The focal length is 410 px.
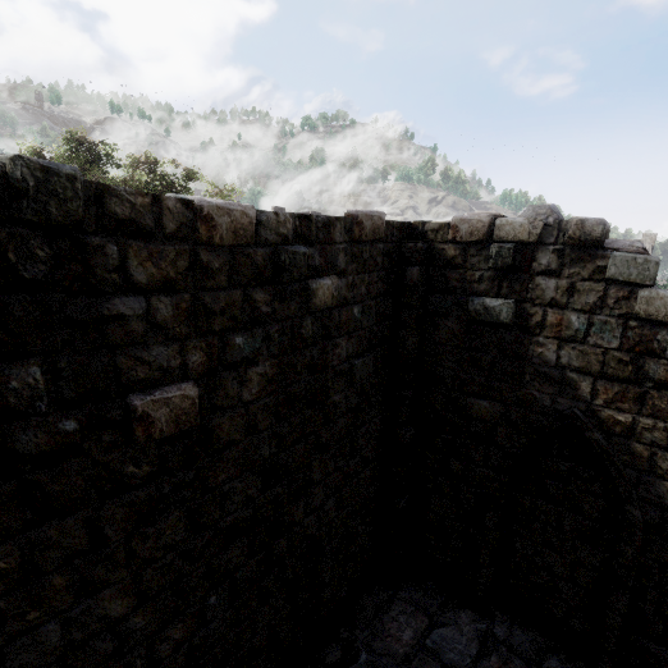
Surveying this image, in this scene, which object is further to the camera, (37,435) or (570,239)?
(570,239)

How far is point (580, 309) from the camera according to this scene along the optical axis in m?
5.71

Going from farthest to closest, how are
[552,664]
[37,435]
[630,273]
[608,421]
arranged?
[552,664] → [608,421] → [630,273] → [37,435]

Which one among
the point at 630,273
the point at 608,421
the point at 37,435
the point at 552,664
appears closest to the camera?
the point at 37,435

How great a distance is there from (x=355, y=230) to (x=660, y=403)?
4667 mm

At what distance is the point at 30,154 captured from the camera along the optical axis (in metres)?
20.9

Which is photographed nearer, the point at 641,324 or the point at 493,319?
the point at 641,324

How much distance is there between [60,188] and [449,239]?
539cm

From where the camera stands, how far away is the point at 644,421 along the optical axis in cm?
543

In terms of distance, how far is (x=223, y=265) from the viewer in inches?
149

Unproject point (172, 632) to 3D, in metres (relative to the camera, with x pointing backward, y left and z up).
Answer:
(-4.14, 1.64, -3.02)

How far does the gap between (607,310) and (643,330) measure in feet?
1.61

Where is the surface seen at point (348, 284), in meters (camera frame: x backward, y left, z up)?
(-5.57, -0.20, 0.67)

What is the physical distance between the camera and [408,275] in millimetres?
6696

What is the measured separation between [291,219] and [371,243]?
183 centimetres

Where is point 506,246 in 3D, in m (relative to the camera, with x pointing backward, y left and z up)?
(-6.08, -2.58, 1.32)

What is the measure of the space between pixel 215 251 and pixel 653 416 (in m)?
5.90

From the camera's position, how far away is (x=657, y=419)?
5.36m

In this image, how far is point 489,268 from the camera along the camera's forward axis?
6.26 meters

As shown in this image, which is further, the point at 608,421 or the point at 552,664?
the point at 552,664

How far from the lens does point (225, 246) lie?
146 inches

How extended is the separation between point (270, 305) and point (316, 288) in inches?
28.6

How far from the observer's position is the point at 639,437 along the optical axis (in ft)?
18.0
